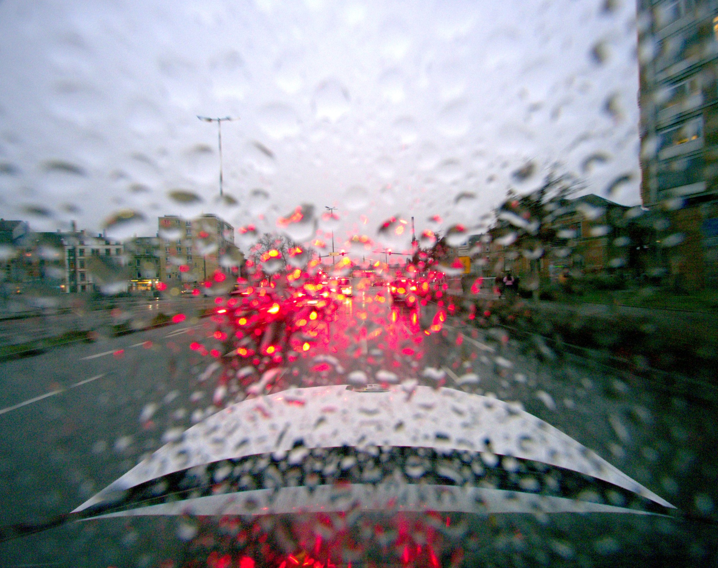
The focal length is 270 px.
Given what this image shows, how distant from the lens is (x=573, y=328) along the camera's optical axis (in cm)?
651

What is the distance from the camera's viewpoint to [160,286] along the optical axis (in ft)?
262

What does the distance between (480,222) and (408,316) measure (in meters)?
8.09

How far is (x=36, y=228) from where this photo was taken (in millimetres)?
26105

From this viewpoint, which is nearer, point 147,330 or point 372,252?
point 147,330

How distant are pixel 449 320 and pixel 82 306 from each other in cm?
2631

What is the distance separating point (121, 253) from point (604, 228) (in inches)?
4411

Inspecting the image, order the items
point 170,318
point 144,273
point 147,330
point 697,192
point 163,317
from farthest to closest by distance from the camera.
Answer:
1. point 144,273
2. point 697,192
3. point 163,317
4. point 170,318
5. point 147,330

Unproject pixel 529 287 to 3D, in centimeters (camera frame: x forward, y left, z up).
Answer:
(1759, -1086, -34)

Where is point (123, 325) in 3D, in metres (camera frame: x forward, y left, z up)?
(10.64, 9.52, -1.70)

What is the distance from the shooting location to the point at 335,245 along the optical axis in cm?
3919

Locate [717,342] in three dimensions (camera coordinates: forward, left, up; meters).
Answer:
(3.84, -5.06, -0.84)

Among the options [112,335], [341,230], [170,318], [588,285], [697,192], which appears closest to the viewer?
[112,335]

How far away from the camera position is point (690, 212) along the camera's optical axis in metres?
15.4

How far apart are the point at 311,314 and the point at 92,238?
97540mm

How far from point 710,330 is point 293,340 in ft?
25.8

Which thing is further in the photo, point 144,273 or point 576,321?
point 144,273

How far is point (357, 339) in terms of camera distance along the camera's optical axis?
7325mm

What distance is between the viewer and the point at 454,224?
14281 millimetres

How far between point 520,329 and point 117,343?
36.8ft

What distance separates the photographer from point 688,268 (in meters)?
15.6

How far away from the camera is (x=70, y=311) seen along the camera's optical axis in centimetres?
1889

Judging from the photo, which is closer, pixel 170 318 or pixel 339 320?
pixel 170 318
